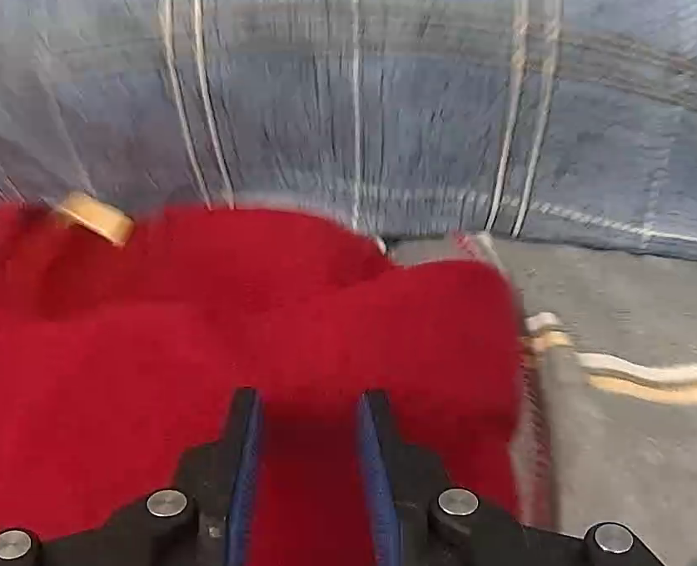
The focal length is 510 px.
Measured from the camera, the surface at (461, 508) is 7.8 centimetres away.
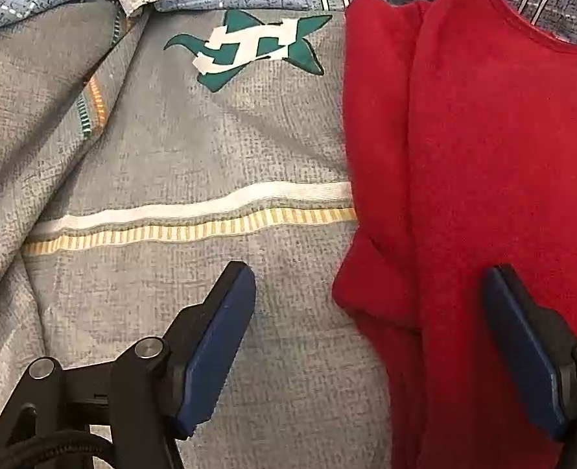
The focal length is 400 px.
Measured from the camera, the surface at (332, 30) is 20.7 centimetres away.
